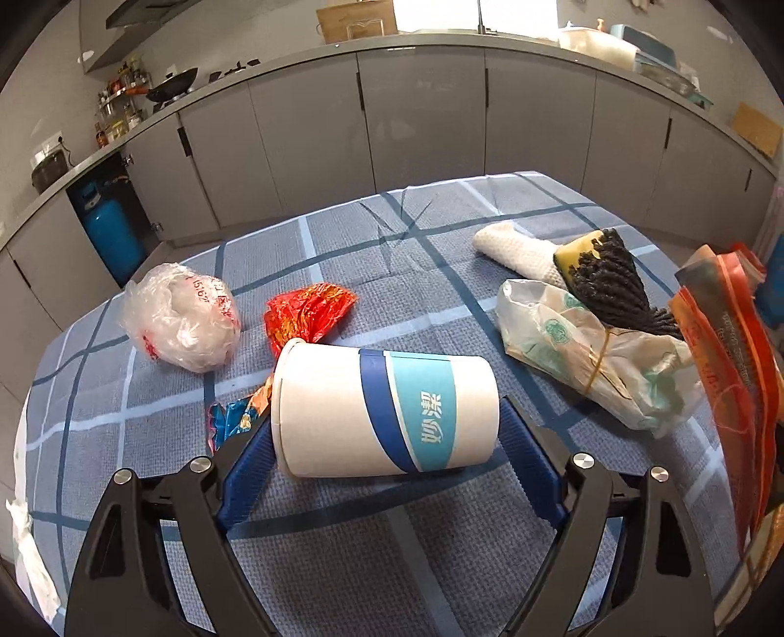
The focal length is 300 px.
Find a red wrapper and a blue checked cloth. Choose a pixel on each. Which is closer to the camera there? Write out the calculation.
Red wrapper: at (306, 312), depth: about 18.7 cm
Blue checked cloth: at (442, 556), depth: about 11.4 cm
Compare the depths: 11.4 < 18.7
Closer: blue checked cloth
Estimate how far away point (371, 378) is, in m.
0.114
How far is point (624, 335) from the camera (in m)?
0.137
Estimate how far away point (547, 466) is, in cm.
7.0
